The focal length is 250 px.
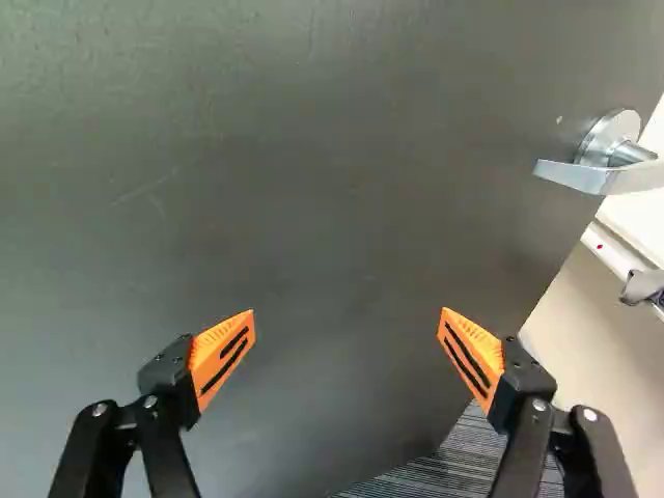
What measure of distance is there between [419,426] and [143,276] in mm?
702

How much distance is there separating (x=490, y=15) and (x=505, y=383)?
0.722 ft

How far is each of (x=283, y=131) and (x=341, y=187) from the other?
0.06m

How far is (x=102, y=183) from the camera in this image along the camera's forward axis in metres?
0.14

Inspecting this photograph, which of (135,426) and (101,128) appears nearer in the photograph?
(135,426)

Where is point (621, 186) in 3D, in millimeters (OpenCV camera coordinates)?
(245, -65, 209)

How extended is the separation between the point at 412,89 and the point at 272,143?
4.00 inches

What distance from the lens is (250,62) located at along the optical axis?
13.5 cm

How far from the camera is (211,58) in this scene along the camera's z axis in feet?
0.42

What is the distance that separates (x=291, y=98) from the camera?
0.15 meters

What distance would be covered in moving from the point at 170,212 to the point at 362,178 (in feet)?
0.45

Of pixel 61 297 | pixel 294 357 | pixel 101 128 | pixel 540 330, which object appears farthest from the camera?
pixel 540 330

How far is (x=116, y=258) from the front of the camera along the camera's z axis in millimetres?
170

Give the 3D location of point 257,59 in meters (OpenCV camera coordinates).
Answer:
(-0.046, -0.111, 0.135)

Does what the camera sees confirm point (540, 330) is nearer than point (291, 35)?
No

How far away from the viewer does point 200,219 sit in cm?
17.3

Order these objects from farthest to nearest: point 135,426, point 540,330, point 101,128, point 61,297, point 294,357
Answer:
1. point 540,330
2. point 294,357
3. point 61,297
4. point 101,128
5. point 135,426

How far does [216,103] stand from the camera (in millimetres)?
140

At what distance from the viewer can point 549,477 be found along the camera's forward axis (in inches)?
31.56

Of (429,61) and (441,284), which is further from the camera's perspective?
(441,284)

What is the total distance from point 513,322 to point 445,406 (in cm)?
29.7

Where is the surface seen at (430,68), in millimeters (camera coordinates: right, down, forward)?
(59, -128, 163)

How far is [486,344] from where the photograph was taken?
136mm
